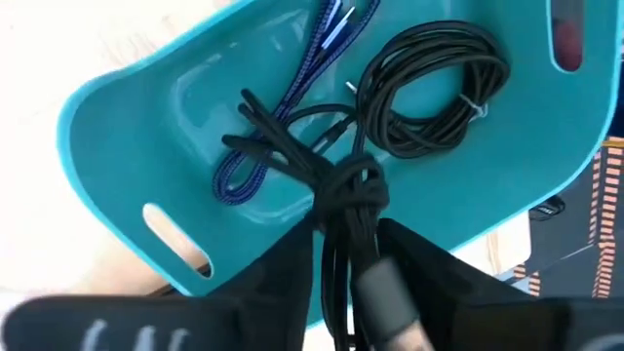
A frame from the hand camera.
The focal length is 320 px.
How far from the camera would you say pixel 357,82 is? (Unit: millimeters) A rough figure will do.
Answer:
181 millimetres
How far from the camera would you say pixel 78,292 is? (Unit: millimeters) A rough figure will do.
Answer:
212 millimetres
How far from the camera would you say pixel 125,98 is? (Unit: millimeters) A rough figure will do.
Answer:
120 millimetres
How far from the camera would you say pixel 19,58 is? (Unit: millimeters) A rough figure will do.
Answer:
145 millimetres
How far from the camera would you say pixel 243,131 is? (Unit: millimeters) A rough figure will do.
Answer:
181 millimetres
